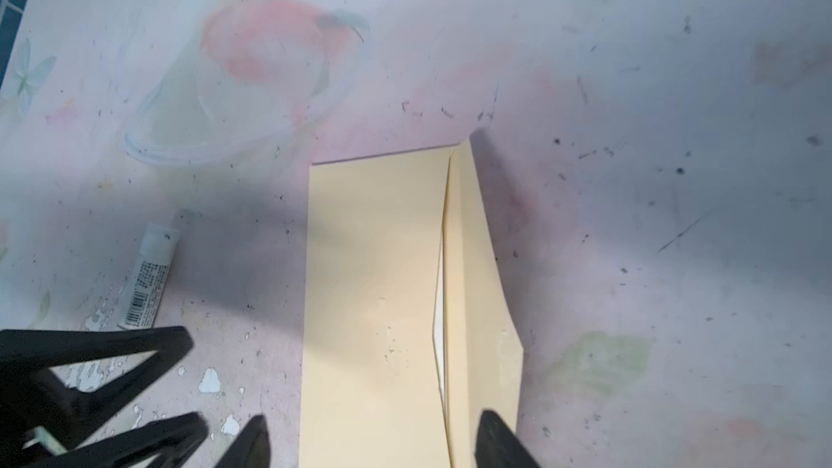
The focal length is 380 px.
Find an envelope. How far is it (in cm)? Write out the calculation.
Position in the image: (374, 299)
Edge pixels: (304, 334), (520, 342)
Apparent size = √((520 - 304)² + (342 - 334)²) = 216 px
True size ≈ 14.0 cm
Depth = focal length × true size / apparent size = 380 × 14.0 / 216 = 24.6 cm
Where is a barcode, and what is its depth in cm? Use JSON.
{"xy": [138, 306], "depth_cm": 31.0}
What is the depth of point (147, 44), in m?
0.404
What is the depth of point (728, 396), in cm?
17.4
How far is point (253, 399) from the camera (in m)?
0.275
